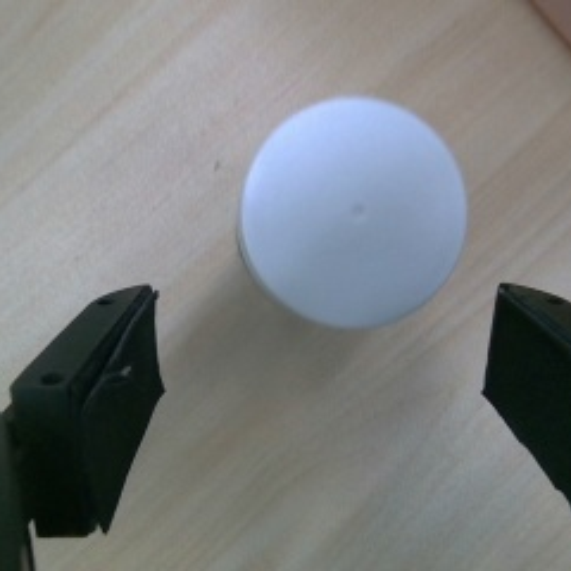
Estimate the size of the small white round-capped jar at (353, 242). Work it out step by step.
True span ~ 3.9 cm
Endpoints: (353, 98), (353, 327)
Apparent span = 327 - 98 = 229 px
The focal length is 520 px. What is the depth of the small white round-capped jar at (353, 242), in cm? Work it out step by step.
Depth = focal length * true span / apparent span = 520 * 3.9 / 229 = 8.9 cm
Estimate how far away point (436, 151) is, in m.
0.088
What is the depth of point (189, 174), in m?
0.140
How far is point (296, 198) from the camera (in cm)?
8.7
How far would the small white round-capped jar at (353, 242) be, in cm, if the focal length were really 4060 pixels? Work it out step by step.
Depth = focal length * true span / apparent span = 4060 * 3.9 / 229 = 69.1 cm
